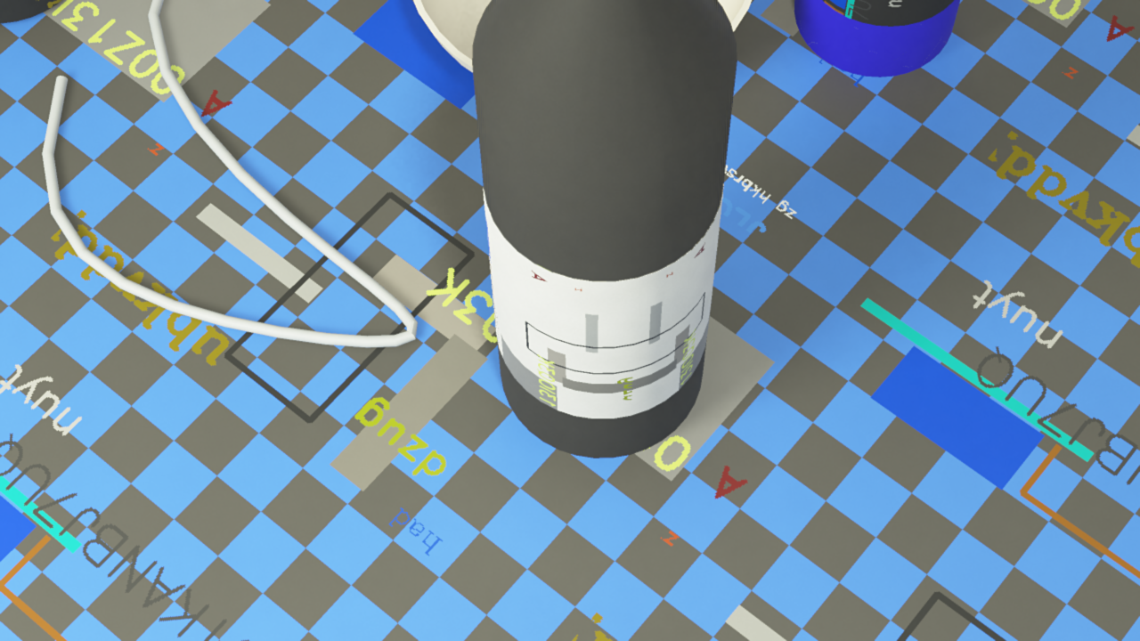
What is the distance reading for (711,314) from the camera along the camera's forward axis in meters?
0.89

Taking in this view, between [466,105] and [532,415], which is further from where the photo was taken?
[466,105]

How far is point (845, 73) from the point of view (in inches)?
37.27

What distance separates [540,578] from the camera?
0.83 metres

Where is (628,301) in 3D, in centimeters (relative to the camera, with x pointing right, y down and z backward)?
(2.1, -0.7, -73.4)

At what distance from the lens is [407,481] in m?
0.85

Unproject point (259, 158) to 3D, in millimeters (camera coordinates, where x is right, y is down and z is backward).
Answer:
(-142, -74, -928)

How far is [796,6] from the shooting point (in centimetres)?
95.4

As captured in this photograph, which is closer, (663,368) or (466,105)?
(663,368)

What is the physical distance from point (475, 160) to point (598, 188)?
0.886 feet

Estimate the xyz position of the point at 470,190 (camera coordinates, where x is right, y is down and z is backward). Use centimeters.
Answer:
(-4.5, -5.9, -91.9)

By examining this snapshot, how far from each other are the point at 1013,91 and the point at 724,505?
0.25 metres

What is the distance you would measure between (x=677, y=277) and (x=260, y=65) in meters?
0.30

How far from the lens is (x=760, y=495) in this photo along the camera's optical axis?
84.8cm

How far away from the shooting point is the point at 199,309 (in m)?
0.89

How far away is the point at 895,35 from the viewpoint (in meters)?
0.92

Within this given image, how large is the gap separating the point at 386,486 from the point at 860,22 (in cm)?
29.7

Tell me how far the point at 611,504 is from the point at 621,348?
0.10 m

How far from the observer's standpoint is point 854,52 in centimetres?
93.2

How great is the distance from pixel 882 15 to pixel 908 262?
0.11 meters
